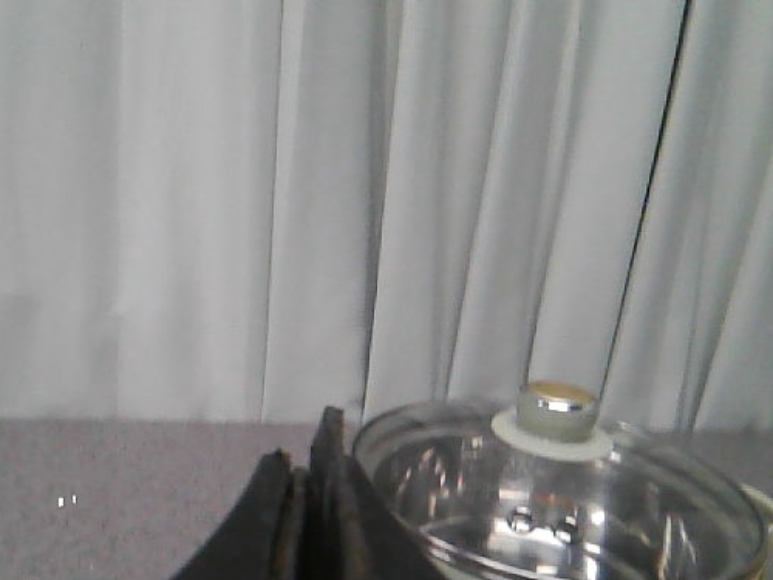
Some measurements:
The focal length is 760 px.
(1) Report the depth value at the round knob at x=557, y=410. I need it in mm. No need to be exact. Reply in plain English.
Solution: The round knob at x=557, y=410 has a depth from the camera of 432 mm.
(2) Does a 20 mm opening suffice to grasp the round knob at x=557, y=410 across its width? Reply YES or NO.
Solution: NO
